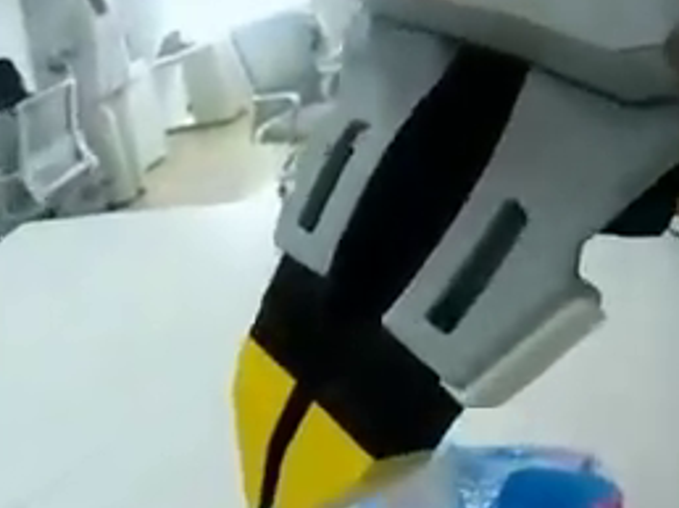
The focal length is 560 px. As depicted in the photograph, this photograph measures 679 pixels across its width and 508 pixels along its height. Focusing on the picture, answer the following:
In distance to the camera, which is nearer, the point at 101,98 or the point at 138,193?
the point at 101,98

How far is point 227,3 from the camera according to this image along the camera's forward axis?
14.910 ft

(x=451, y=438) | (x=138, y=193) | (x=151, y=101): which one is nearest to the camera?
(x=451, y=438)

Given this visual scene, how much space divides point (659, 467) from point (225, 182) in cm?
317.6

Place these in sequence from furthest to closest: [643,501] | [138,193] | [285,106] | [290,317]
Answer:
[138,193], [285,106], [643,501], [290,317]

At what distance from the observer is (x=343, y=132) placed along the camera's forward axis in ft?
0.414

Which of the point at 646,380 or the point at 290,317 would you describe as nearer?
the point at 290,317

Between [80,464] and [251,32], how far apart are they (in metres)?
2.507

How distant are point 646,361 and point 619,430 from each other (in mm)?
68

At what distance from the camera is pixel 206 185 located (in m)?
3.275

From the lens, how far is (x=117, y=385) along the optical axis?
427 millimetres

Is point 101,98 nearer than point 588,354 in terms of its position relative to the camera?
No

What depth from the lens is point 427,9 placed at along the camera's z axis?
0.314 feet

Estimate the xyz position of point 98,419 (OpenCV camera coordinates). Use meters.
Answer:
(-0.194, 0.116, 0.394)

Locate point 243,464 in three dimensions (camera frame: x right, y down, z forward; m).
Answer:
(-0.026, 0.051, 0.133)

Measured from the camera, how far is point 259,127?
2598 millimetres

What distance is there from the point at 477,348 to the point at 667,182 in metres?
0.051

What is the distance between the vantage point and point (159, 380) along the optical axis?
419 mm

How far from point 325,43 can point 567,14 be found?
302.6cm

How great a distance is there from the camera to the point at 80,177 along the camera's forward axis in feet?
9.162

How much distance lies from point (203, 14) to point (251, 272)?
4.767 meters

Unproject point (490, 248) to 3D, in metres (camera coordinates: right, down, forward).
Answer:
(0.027, -0.001, 0.099)

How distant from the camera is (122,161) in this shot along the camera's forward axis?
3.300 m
